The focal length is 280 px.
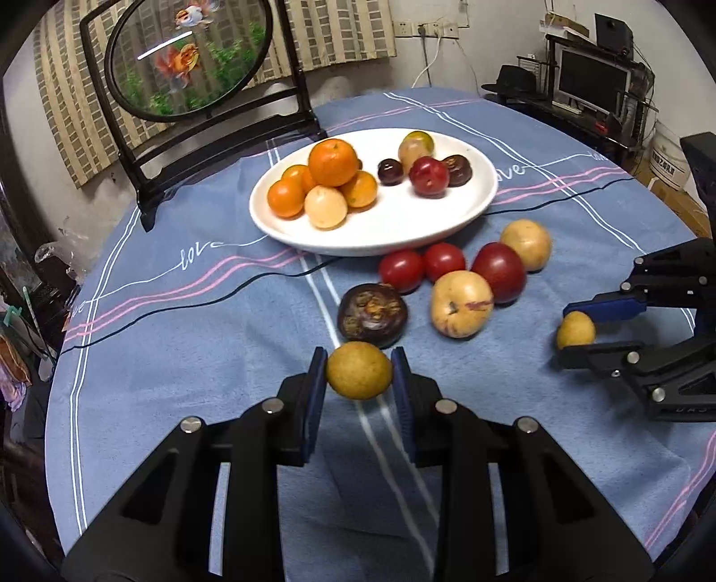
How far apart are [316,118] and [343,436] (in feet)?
1.502

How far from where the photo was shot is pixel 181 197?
0.384m

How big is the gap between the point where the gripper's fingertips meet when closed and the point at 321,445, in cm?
5.9

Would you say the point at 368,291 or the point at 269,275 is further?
the point at 269,275

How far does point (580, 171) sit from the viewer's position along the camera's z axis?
0.880 ft

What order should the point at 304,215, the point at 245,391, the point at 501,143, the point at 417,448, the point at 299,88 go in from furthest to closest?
the point at 299,88, the point at 501,143, the point at 304,215, the point at 245,391, the point at 417,448

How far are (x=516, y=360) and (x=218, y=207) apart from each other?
0.368 m

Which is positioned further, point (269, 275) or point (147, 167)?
point (147, 167)

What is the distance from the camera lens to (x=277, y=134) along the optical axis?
43.3cm

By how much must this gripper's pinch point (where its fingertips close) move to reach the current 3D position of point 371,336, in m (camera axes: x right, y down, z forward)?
(0.008, -0.003, 0.032)

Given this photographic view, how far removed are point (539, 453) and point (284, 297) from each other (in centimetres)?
19.1

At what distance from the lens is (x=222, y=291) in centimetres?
22.2

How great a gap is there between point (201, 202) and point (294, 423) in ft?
1.261

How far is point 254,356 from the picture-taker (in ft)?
0.577

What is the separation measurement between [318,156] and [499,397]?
220mm

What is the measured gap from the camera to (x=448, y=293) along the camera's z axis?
0.156 metres

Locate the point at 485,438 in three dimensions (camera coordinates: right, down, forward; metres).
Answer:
(0.034, 0.042, 0.060)

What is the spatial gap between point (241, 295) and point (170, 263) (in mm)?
139

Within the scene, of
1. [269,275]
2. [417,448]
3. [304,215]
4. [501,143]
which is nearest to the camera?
[417,448]

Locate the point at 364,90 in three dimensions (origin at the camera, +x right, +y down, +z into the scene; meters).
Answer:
(0.026, -0.814, 0.951)

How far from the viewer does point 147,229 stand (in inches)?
13.67

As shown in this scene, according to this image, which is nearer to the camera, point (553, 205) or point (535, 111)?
point (553, 205)

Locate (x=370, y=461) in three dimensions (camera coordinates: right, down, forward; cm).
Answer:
(0.7, 9.4, 12.4)

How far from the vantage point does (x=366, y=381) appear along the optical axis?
10.5 centimetres

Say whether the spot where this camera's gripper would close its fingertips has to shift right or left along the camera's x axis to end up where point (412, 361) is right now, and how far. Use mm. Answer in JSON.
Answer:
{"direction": "right", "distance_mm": 34}

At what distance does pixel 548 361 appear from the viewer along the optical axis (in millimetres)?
141

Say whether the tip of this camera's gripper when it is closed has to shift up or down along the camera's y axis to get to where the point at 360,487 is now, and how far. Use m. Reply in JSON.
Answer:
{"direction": "down", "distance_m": 0.072}
